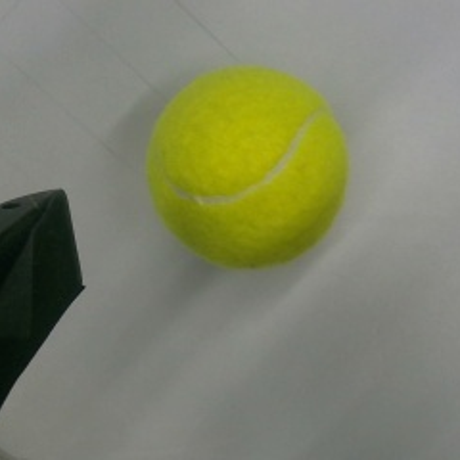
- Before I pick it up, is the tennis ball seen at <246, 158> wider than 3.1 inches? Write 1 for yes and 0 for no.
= 0
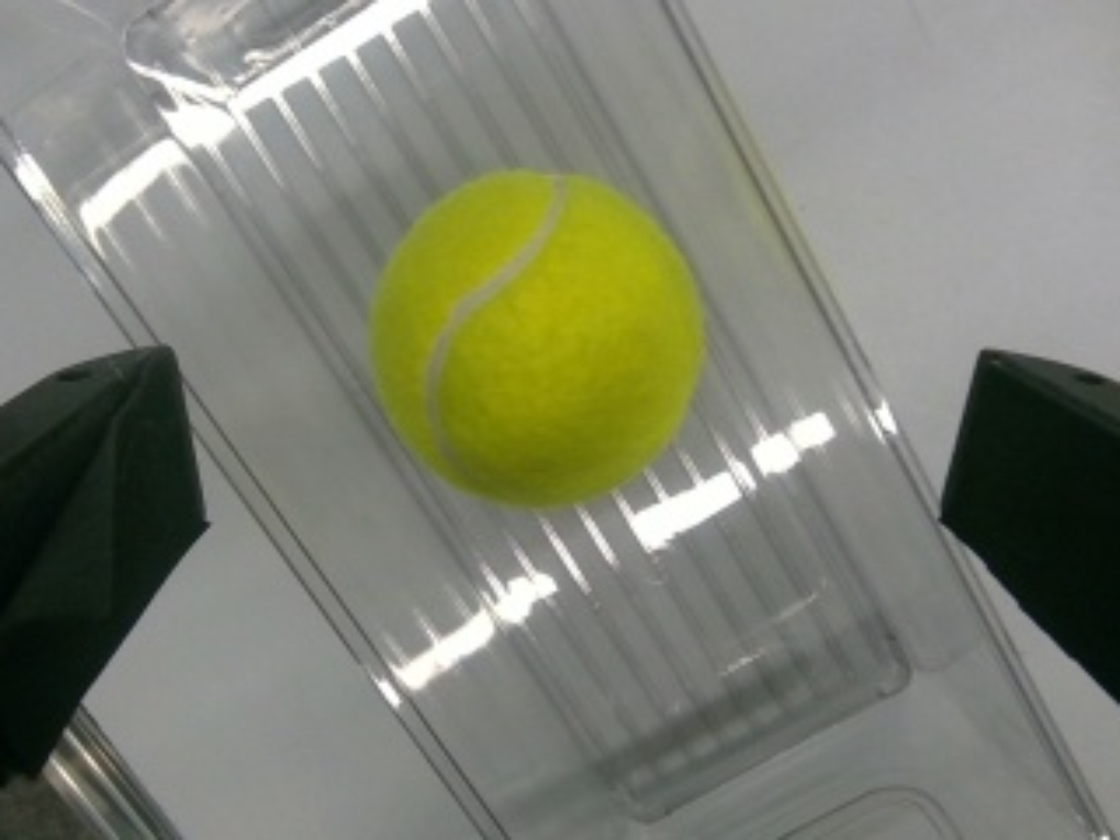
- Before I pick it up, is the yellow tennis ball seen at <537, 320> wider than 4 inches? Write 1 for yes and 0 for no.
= 0
